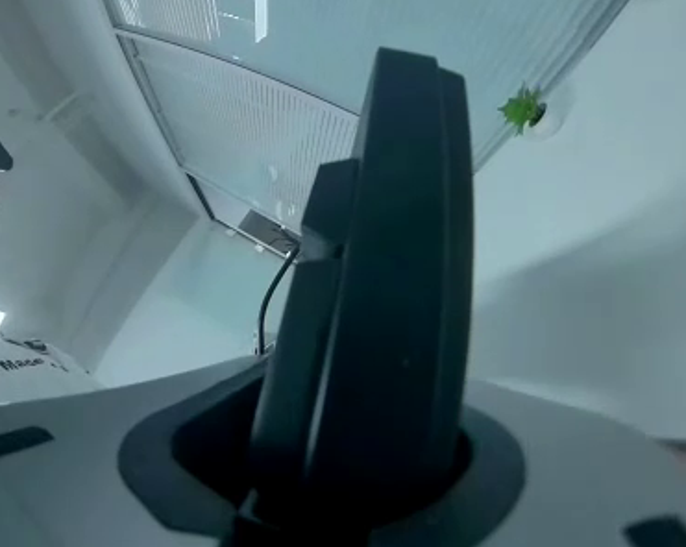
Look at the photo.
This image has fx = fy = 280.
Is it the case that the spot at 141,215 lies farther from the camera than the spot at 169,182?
yep
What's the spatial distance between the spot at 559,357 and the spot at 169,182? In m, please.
Straight line: 2.48 meters.
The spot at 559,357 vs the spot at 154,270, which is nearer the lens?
The spot at 559,357 is closer.
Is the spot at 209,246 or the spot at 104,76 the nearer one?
The spot at 104,76 is closest.
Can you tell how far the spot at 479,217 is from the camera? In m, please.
0.62 meters from the camera.
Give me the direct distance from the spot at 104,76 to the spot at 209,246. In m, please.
Close to 1.62 meters.
